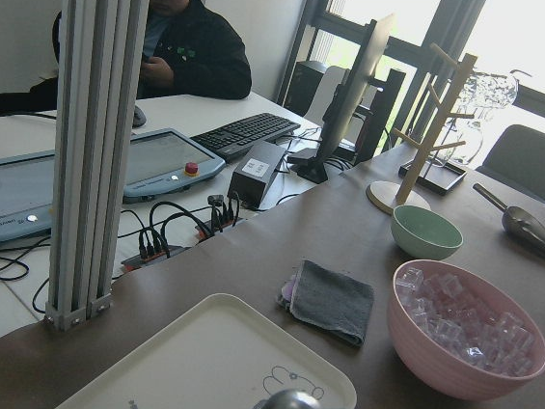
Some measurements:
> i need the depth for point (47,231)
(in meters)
0.767 m, roughly.
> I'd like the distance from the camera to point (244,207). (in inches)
40.2 in.
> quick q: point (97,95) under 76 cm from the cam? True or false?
True.
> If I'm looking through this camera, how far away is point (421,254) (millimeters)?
804 mm from the camera.
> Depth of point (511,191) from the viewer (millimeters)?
Depth: 1306 mm.
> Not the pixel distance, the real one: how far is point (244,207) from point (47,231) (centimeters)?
Straight line: 41.4 cm.
